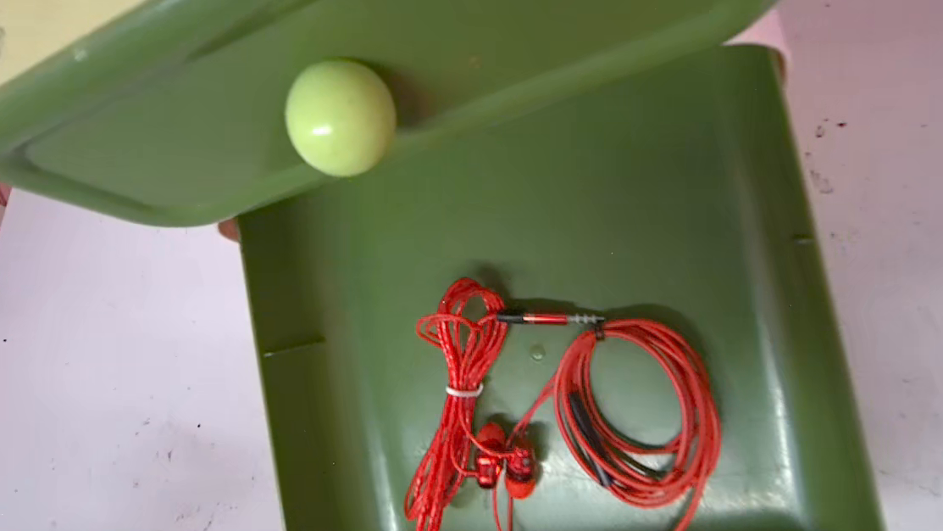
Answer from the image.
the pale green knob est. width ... 2.4 cm
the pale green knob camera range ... 12.3 cm
